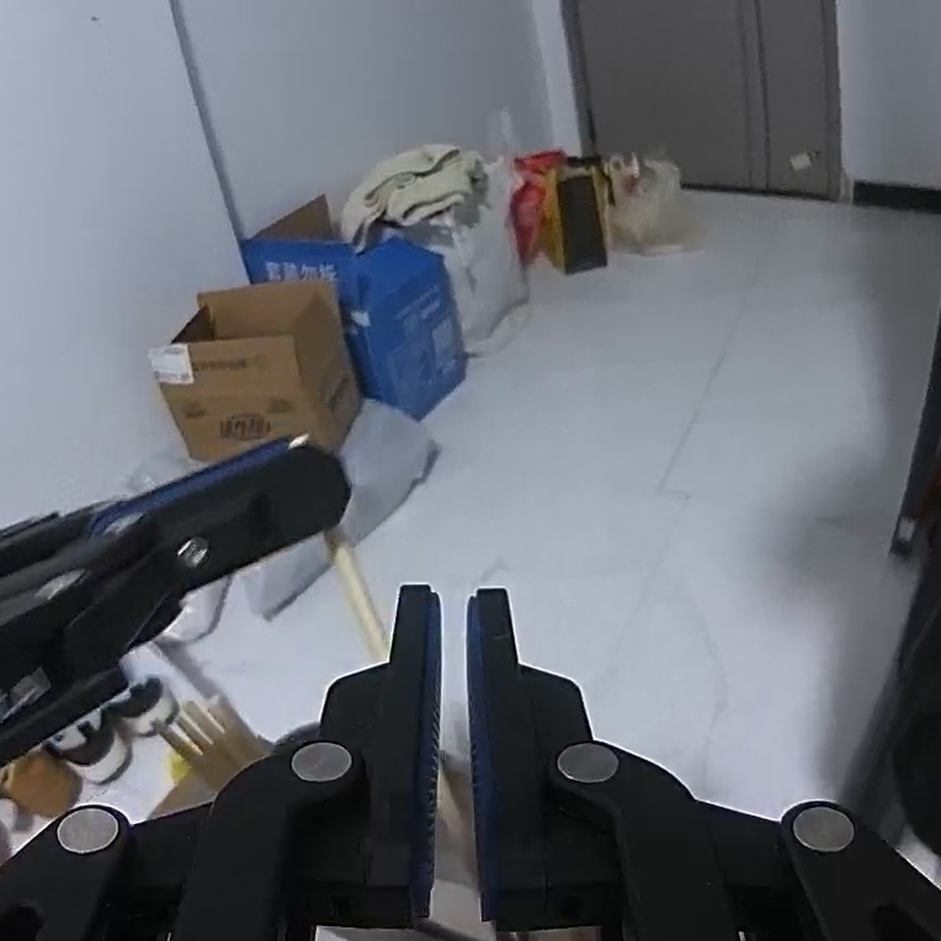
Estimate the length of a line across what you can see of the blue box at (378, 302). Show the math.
Actual span ≈ 46.6 cm
Endpoints: (289, 213), (460, 383)
Apparent span = √((460 - 289)² + (383 - 213)²) = 241 px
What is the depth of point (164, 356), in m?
1.081
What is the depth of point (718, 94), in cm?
207.0
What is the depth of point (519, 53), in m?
2.091
